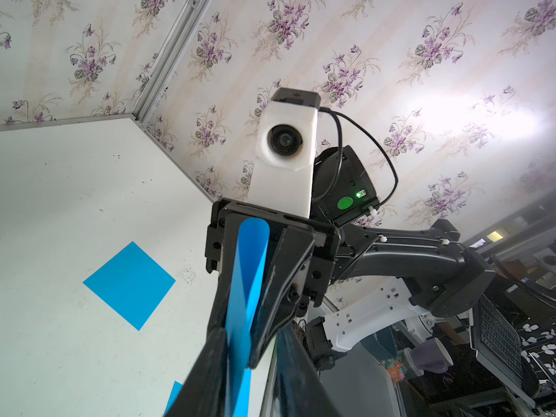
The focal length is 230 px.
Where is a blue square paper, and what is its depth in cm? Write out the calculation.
Location: (129, 283)
Edge pixels: (107, 261), (157, 306)
Size in pixels = sqrt((157 - 107)^2 + (306 - 261)^2) = 67 px
Real size: about 11.9 cm
Distance from the camera = focal length * real size / size in pixels = 230 * 11.9 / 67 = 40.9 cm
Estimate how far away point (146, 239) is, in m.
0.51
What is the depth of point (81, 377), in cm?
31.8
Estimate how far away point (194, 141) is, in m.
0.81
